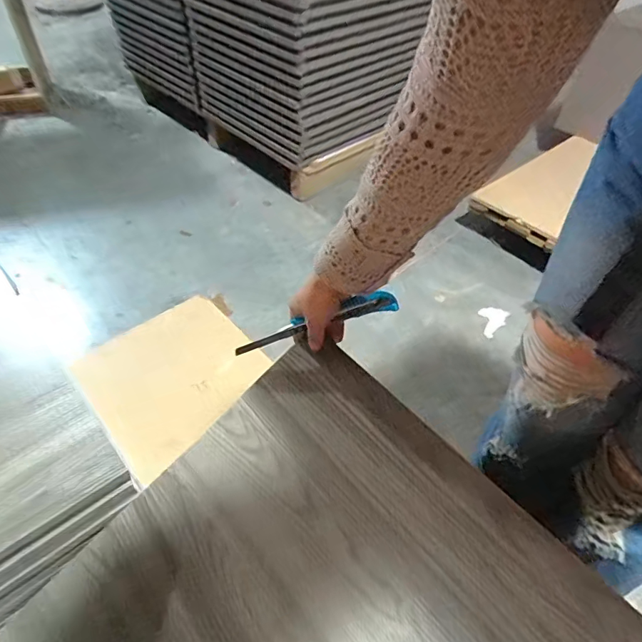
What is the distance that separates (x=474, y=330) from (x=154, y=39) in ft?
5.208

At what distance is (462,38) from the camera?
26.1 centimetres

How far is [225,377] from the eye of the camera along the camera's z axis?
3.355 feet

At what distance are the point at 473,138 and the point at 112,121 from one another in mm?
2352

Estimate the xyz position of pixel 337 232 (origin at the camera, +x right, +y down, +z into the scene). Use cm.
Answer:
(1.6, -8.7, 46.7)

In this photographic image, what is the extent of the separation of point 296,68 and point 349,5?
246 millimetres

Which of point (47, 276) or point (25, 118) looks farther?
point (25, 118)

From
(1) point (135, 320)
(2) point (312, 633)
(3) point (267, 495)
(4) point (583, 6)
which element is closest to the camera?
(4) point (583, 6)

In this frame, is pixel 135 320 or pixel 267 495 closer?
pixel 267 495

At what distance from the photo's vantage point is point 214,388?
3.294 feet

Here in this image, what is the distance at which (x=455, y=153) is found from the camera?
33.8cm

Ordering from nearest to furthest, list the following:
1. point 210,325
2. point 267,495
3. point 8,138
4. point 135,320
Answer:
point 267,495 → point 210,325 → point 135,320 → point 8,138

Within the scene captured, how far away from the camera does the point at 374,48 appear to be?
5.490ft

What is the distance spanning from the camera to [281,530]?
1.705 ft

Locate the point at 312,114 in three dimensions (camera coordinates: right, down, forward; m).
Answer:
(-0.030, -0.705, 1.624)

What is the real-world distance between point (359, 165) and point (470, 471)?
153.8 cm

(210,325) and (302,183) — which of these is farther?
(302,183)

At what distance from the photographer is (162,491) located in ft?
1.918

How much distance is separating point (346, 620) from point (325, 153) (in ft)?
5.179

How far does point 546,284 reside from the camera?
1.778 ft

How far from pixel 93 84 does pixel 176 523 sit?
2.604m

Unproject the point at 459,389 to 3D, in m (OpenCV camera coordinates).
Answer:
(0.349, 0.171, 1.196)

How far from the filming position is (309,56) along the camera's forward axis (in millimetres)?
1490
